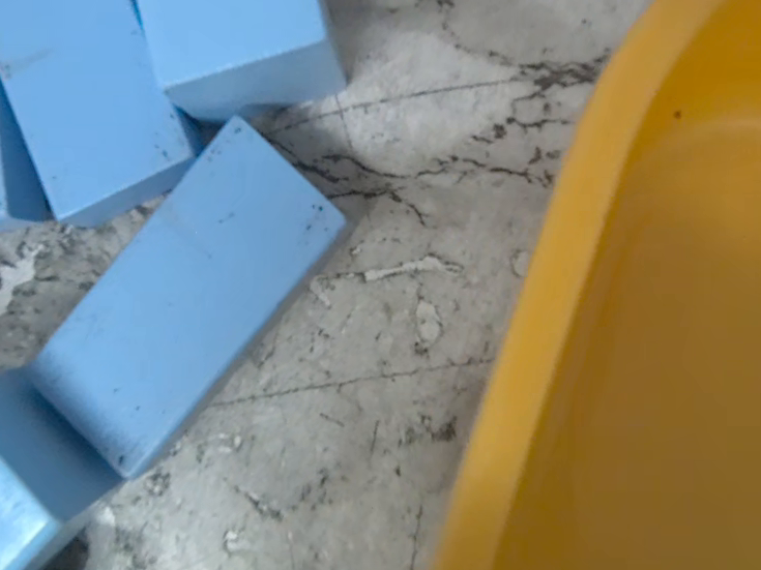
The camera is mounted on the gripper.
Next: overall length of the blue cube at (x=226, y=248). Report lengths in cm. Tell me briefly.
The real-world length of the blue cube at (x=226, y=248) comes to approximately 6.0 centimetres.

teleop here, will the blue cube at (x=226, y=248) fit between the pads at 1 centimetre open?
no

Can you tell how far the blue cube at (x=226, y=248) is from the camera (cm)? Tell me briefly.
The camera is separated from the blue cube at (x=226, y=248) by 12.7 centimetres.

